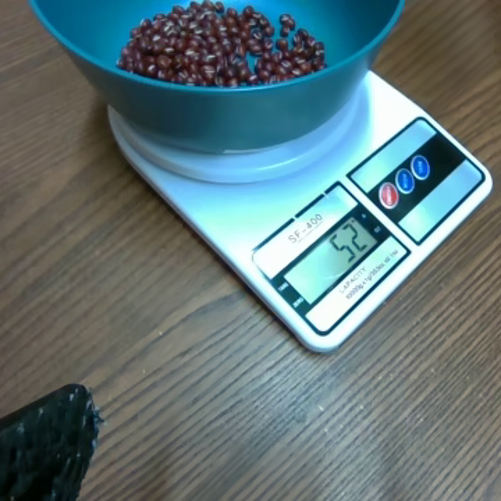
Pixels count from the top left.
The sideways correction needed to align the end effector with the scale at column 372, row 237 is 2.9 centimetres right.
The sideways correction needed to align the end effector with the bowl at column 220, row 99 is 3.6 centimetres left.
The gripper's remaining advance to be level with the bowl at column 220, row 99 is 10.5 centimetres.
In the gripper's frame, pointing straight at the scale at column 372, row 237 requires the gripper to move down.
